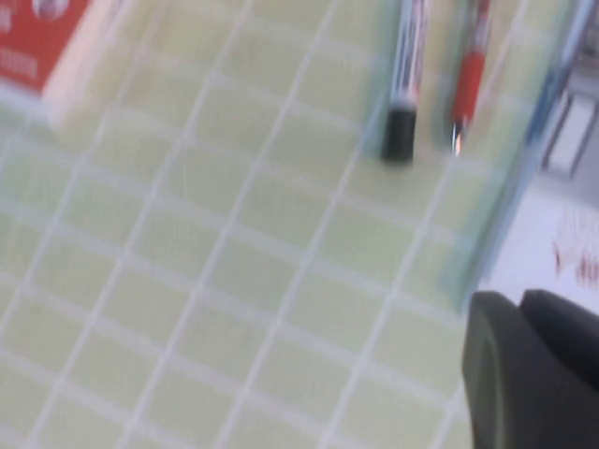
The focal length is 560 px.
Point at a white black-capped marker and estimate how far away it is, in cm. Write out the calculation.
Location: (398, 144)
Endpoints: (392, 79), (419, 82)
Size in the image = √((419 − 392)² + (82 − 79)²) = 27 px
Real size ≈ 1.4 cm
Depth = focal length × real size ÷ size in the image = 560 × 1.4 ÷ 27 = 29.0 cm
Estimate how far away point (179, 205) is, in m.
0.32
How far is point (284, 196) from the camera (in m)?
0.31
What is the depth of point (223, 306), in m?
0.30
